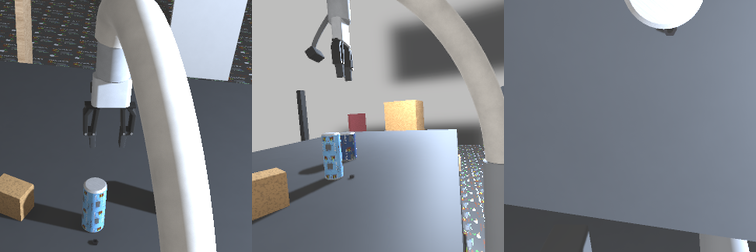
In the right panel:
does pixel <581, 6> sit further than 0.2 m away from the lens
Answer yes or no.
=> yes
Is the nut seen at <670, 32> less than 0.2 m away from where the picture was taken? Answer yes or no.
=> no
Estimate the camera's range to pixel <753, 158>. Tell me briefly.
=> Around 0.411 m.
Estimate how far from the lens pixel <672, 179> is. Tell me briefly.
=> It's roughly 0.444 m from the lens.
